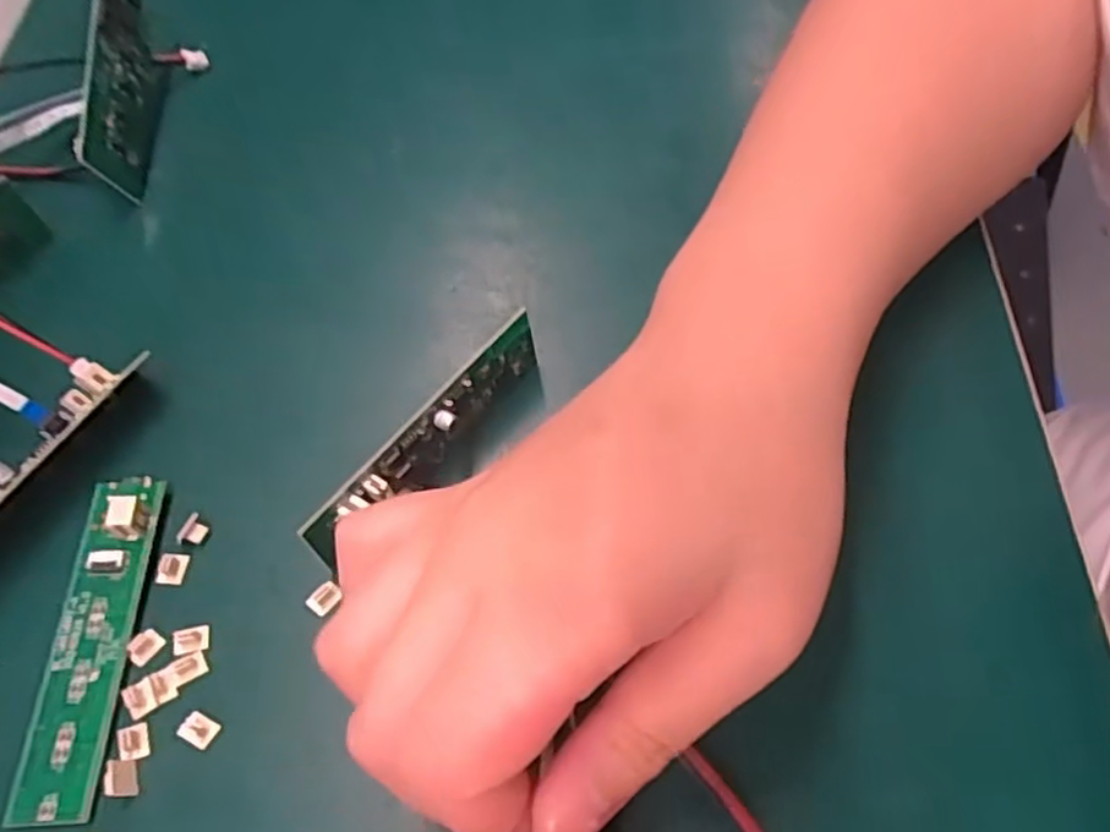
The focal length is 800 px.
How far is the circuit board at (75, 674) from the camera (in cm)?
18.9
